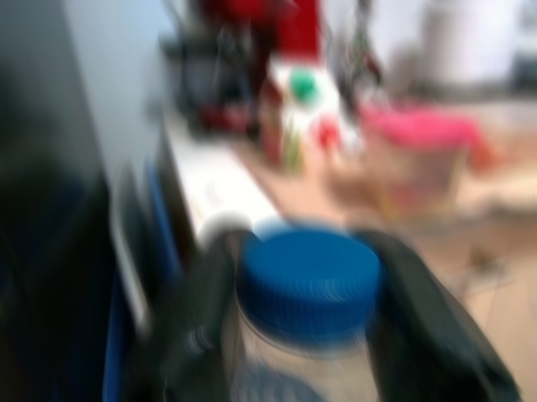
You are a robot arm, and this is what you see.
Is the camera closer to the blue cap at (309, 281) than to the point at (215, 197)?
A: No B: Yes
B
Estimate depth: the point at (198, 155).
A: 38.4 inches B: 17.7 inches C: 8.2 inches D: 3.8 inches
B
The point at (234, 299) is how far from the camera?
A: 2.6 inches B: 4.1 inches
A
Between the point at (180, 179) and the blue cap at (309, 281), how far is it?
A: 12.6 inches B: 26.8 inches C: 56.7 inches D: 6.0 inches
A
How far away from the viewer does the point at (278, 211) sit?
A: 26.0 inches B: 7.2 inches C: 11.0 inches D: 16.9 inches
C
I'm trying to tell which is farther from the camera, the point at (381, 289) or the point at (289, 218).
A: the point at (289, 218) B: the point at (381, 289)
A
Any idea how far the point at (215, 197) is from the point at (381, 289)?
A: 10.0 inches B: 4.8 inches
A
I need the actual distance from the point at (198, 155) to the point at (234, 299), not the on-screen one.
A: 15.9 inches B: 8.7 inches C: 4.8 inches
A
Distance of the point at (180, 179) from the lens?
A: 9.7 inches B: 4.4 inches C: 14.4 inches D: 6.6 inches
C
